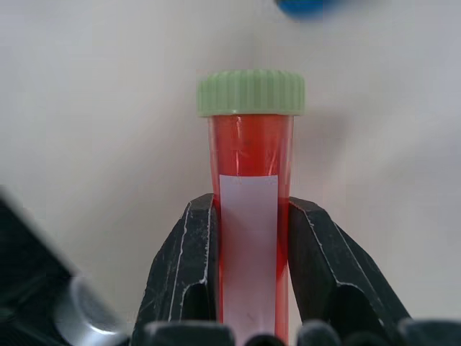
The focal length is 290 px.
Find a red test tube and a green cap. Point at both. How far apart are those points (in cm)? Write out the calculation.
Red test tube: at (250, 106), depth ~ 7.6 cm
Green cap: at (239, 91), depth ~ 7.5 cm
Offset across the image ~ 0.5 cm
Depth offset = 7.6 - 7.5 = 0.1 cm
Distance = sqrt(offset across the image**2 + depth offset**2) = sqrt(0.5**2 + 0.1**2) = 0.5 cm
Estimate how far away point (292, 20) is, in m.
0.133
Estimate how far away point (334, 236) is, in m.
0.069
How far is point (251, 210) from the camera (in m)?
0.083
